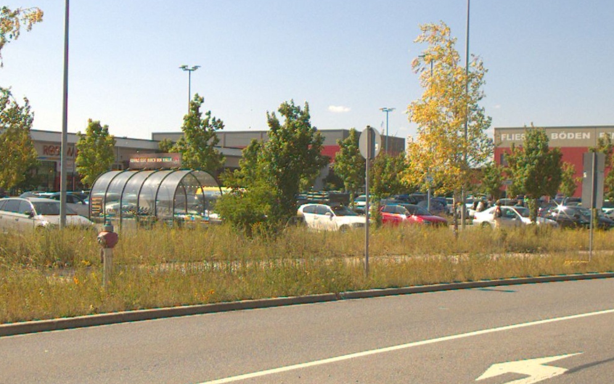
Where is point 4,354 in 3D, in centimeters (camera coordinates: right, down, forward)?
(-285, 146, 925)

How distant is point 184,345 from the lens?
9963 mm

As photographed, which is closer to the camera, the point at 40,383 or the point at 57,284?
the point at 40,383

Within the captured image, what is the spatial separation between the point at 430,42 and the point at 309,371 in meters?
26.0

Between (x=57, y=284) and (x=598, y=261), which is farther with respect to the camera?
(x=598, y=261)

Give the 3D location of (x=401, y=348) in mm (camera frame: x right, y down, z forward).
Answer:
(933, 1475, 9951)

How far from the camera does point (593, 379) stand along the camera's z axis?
8.41 m

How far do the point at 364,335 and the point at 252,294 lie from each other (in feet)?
12.8

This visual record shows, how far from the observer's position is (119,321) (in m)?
11.9

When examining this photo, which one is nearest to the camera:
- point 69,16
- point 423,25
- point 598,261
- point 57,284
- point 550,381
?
point 550,381

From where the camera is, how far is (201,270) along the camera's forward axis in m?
16.6

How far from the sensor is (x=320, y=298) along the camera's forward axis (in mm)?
15271

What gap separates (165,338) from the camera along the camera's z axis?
10461 millimetres

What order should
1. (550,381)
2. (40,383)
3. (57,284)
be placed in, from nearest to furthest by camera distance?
(40,383) → (550,381) → (57,284)

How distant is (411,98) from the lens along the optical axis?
33210mm

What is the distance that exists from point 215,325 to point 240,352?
2.03 m

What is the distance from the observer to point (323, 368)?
28.8 feet

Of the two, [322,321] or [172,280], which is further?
[172,280]

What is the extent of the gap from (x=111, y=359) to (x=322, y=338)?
2.56 metres

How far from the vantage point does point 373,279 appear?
56.6ft

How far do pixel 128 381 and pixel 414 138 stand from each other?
25.3 m

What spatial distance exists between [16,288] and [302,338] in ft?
13.4

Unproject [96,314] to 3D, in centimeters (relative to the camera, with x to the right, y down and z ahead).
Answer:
(-253, 140, 1185)
